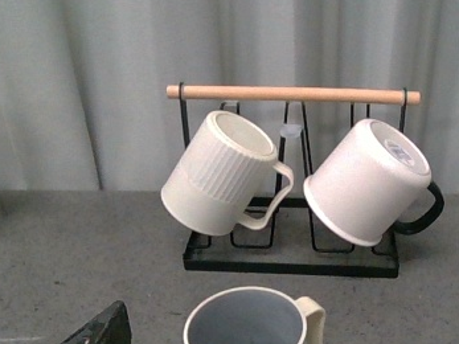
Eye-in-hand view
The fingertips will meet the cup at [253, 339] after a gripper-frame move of 4.0 cm left, 23.6 cm down and 22.8 cm forward.
